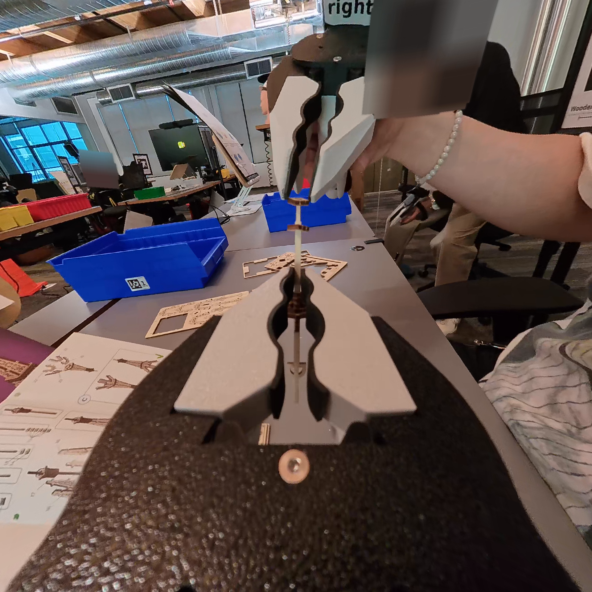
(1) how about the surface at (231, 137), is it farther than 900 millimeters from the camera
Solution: Yes.
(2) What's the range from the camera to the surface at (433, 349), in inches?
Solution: I'd say 11.6 inches.
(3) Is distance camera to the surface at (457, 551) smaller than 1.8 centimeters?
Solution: No.
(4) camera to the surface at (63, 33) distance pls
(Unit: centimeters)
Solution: The camera is 419.9 centimeters from the surface at (63, 33).
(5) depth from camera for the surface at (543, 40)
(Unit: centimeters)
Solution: Roughly 254.9 centimeters from the viewpoint.
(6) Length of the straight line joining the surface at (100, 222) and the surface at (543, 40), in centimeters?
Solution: It comes to 620.1 centimeters.
